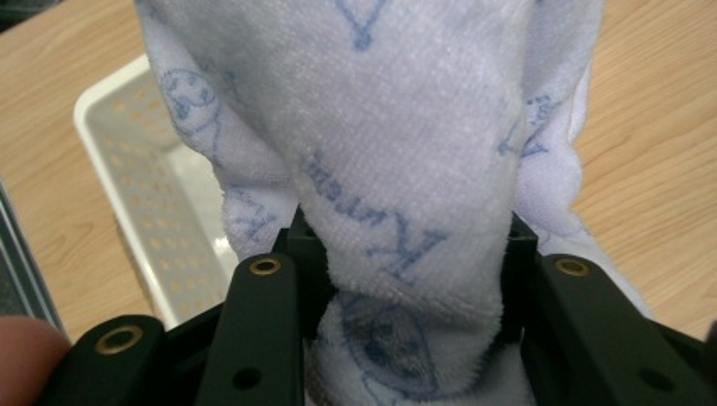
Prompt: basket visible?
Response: yes

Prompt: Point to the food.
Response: I'd need a view that shows the food, and this one doesn't.

